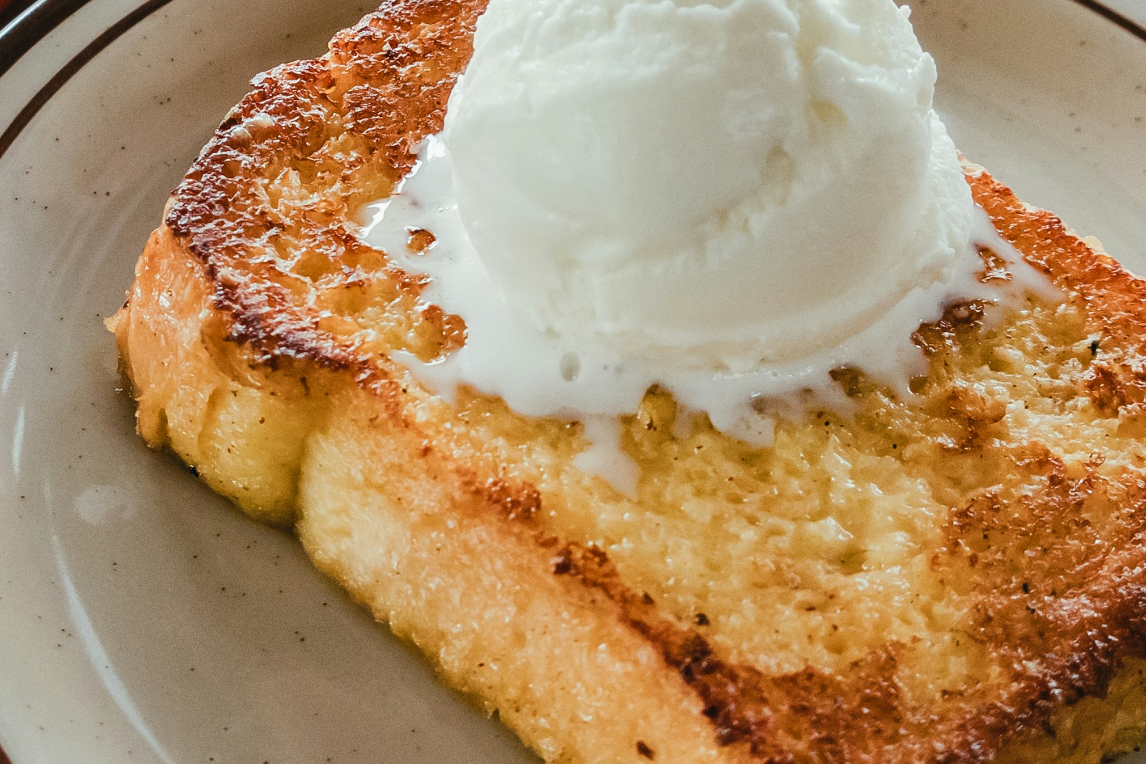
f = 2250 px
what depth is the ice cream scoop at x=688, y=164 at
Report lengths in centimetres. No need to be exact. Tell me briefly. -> Somewhere near 22 centimetres.
